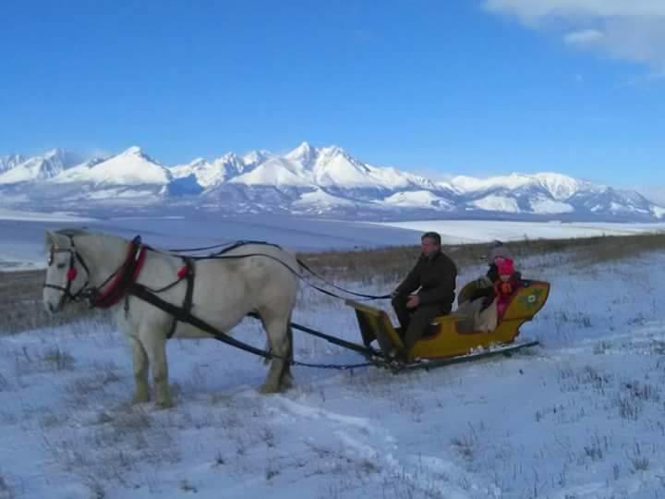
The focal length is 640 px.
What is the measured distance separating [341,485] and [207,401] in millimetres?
2863

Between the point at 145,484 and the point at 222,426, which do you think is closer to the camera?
the point at 145,484

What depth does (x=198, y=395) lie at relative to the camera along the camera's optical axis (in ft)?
23.8

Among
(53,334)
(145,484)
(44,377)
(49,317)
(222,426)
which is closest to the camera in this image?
(145,484)

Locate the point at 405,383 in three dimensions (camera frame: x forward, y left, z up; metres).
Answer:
(7.12, -0.80, -1.49)

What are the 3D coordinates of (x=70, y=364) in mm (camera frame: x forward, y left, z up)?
(9023, 3685, -1618)

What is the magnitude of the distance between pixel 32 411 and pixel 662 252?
692 inches

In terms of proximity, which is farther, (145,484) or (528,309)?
(528,309)

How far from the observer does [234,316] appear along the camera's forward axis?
22.9ft

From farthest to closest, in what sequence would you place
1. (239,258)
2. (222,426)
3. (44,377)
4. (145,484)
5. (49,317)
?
(49,317) → (44,377) → (239,258) → (222,426) → (145,484)

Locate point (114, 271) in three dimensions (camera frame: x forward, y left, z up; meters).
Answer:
(6.53, 2.22, -0.22)

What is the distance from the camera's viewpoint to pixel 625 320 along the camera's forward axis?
32.3 feet

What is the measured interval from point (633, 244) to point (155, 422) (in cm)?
2001

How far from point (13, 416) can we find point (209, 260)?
257 centimetres

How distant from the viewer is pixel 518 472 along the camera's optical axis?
4.37m

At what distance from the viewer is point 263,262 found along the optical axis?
715 cm

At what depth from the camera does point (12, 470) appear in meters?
5.12

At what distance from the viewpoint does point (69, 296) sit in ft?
20.9

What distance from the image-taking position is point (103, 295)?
21.2 feet

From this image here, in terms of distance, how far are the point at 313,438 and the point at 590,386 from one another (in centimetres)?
275

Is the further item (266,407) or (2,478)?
(266,407)

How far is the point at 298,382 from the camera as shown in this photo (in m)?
7.76

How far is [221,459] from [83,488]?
1022 mm
